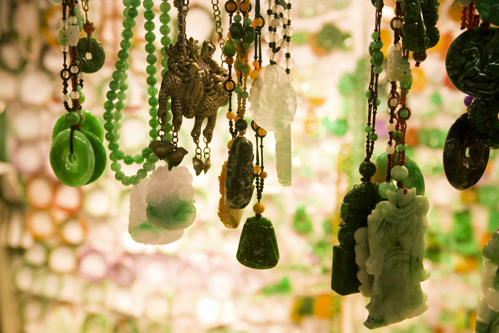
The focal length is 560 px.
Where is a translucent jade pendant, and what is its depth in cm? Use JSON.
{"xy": [393, 258], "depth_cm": 24.5}
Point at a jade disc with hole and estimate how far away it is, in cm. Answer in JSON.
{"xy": [73, 162], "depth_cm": 27.8}
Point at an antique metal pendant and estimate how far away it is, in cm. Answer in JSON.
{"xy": [191, 96], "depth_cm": 27.2}
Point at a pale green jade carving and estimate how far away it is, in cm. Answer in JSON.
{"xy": [283, 156], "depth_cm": 26.7}
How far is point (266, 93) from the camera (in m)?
0.26
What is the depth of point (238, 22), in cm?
26.3
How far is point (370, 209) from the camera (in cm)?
25.1
